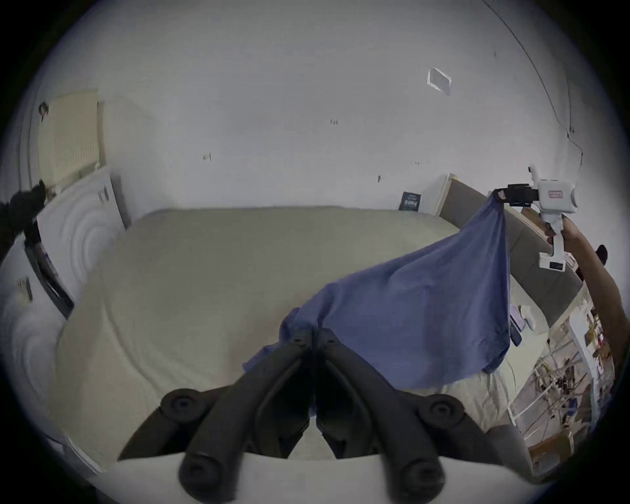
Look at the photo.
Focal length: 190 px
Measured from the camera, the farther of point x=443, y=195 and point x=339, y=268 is point x=443, y=195.
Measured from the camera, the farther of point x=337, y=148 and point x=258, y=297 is point x=337, y=148.
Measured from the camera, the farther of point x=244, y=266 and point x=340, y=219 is point x=340, y=219.
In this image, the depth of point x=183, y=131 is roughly 63.6 cm.
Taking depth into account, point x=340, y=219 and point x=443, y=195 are 91.2 cm apart.
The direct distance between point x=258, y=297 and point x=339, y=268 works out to 27.2 cm.
